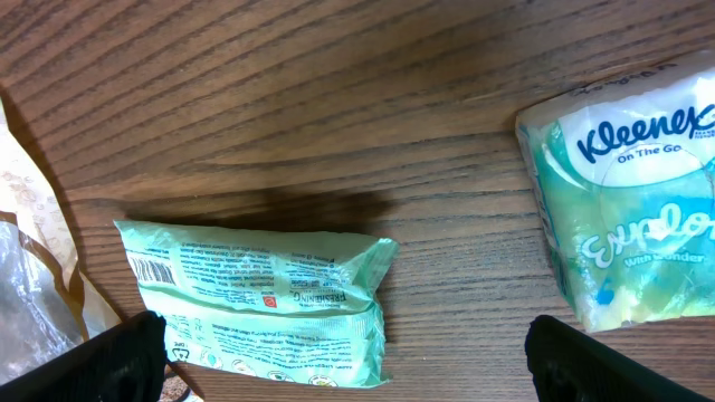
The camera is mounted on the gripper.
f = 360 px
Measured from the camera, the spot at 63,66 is 14.6 centimeters away.
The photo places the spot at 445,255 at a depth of 14.8 centimeters.
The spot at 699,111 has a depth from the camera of 8.8 centimeters.
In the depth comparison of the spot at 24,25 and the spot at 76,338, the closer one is the spot at 24,25.
